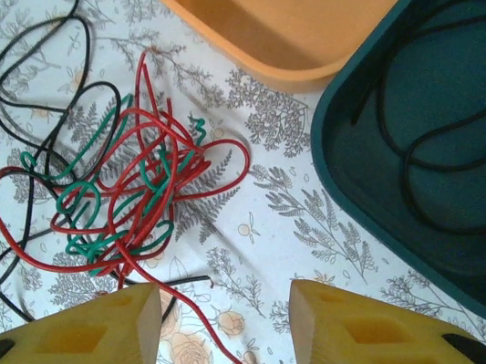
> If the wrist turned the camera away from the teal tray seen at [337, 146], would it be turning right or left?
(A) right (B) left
B
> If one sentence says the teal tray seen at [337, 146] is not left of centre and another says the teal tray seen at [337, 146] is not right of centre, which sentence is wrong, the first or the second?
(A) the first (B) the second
B
